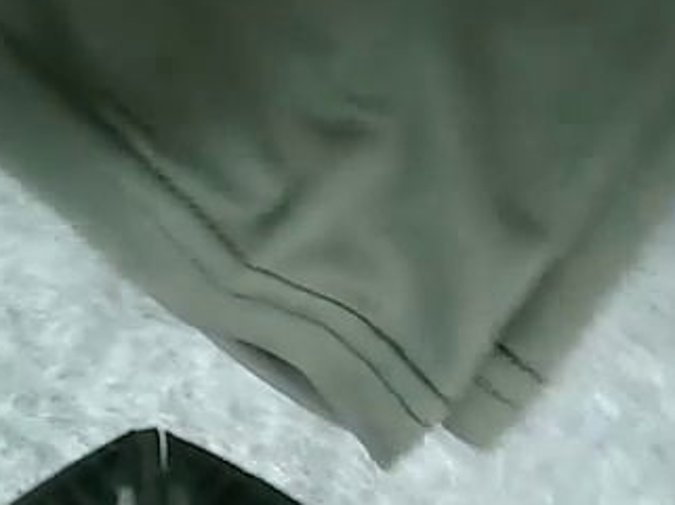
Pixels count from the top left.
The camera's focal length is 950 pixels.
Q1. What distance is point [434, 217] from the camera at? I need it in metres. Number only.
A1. 0.170

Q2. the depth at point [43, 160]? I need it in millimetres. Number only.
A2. 164

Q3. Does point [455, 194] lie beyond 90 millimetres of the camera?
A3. Yes.

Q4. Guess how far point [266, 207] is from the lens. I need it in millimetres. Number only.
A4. 170

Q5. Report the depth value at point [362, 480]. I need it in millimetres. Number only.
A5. 204

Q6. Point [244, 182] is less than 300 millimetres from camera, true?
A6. Yes.

